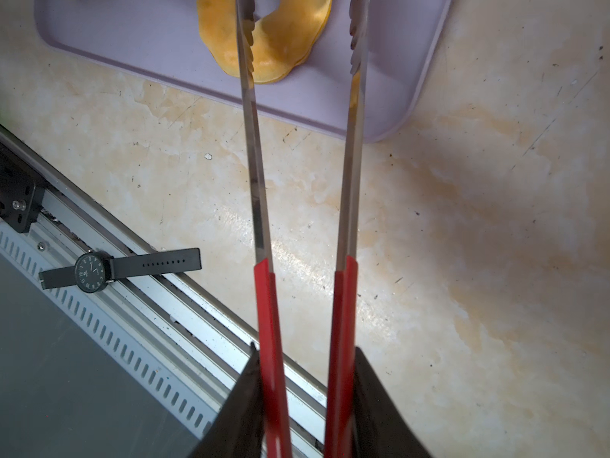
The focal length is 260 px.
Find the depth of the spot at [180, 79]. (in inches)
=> 9.0 in.
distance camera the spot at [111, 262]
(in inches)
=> 10.8 in.
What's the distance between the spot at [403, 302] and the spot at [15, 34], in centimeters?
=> 48.1 cm.
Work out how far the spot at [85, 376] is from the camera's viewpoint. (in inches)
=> 12.0 in.
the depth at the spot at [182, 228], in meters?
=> 0.250 m.
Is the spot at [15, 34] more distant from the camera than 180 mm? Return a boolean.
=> True
